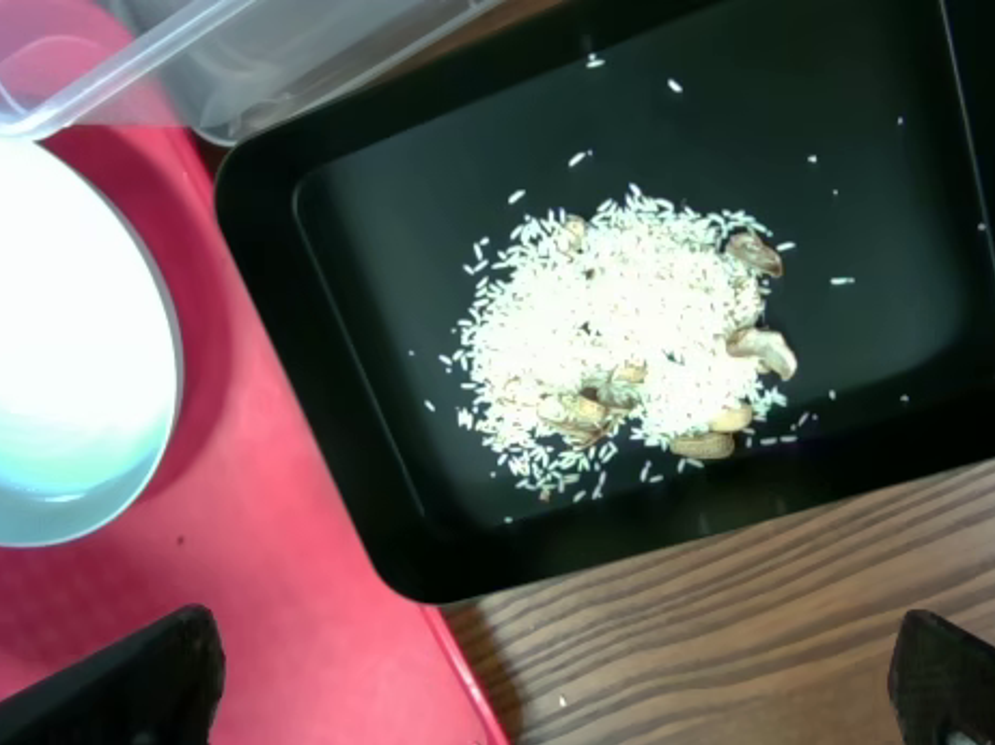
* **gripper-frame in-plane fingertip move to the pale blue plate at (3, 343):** left 24.4 cm, then down 3.8 cm
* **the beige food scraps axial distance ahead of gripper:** 18.4 cm
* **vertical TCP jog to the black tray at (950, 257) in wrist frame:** up 0.8 cm
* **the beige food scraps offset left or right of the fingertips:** right 2.6 cm
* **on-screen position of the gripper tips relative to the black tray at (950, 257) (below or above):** below
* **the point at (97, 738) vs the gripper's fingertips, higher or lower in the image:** lower
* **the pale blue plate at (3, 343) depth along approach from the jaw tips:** 21.0 cm
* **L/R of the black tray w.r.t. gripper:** right
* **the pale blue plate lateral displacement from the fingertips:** left 24.4 cm
